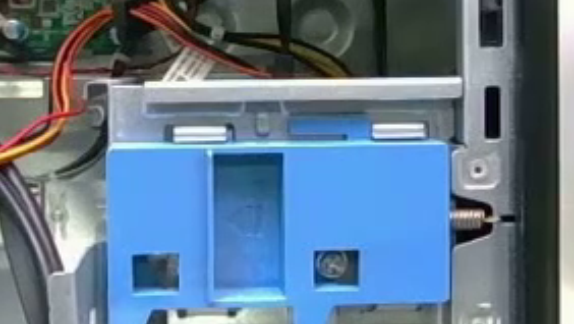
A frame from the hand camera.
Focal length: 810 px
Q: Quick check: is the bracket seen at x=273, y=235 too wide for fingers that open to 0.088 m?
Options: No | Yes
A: No
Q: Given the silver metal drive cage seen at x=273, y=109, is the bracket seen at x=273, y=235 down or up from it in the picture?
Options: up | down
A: down
